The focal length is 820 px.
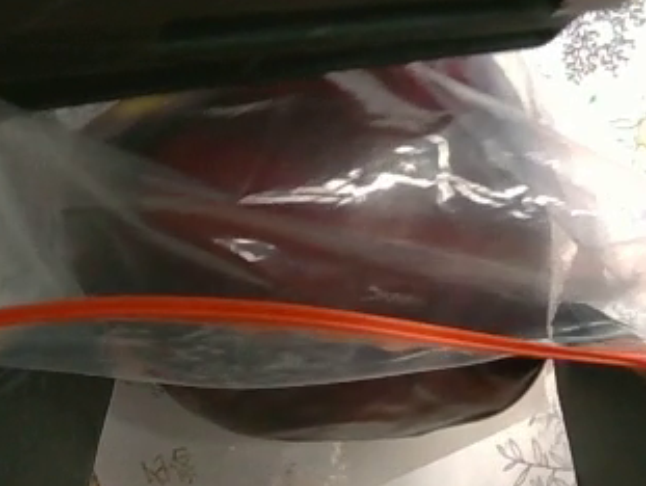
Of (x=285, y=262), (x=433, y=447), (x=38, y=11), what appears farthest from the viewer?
(x=433, y=447)

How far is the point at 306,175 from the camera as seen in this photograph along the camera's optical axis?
0.434ft

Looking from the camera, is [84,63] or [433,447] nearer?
[84,63]

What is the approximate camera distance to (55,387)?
12.1cm

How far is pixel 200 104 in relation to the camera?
13.5 cm

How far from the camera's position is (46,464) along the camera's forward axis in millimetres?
118

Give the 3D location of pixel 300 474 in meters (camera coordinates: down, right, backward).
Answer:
(0.049, -0.005, -0.175)

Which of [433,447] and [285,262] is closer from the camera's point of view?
[285,262]

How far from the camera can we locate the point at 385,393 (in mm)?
136

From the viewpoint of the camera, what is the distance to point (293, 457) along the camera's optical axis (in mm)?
175

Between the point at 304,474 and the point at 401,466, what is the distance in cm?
2.4

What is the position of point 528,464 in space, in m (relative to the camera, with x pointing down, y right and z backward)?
(0.054, 0.051, -0.201)

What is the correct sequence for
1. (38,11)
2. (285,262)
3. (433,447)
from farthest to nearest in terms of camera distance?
1. (433,447)
2. (285,262)
3. (38,11)

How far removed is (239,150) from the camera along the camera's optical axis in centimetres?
13.3

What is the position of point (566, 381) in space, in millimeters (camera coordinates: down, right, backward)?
(24, 42, -142)

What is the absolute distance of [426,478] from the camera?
7.42 inches

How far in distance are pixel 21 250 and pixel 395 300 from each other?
0.219ft

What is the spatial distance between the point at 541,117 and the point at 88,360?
133 millimetres

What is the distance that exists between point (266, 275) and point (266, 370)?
15 mm

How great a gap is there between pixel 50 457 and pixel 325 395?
0.043 m

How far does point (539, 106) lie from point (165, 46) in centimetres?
15.4

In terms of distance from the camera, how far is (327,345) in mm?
127
